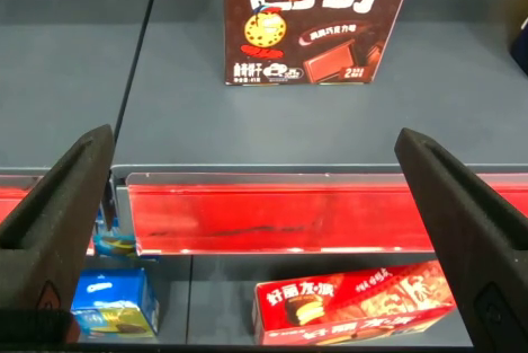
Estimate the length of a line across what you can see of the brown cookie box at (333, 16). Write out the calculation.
Physical span ≈ 8.7 cm
Edge pixels: (224, 16), (396, 16)
Apparent span = 396 − 224 = 172 px
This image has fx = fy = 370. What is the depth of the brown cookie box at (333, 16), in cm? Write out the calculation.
Depth = focal length × physical span ÷ apparent span = 370 × 8.7 ÷ 172 = 18.7 cm
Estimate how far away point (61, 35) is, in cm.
25.5
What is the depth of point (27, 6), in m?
0.280
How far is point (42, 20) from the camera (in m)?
0.267
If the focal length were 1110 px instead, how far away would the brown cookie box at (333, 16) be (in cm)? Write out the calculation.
Depth = focal length × physical span ÷ apparent span = 1110 × 8.7 ÷ 172 = 56.1 cm
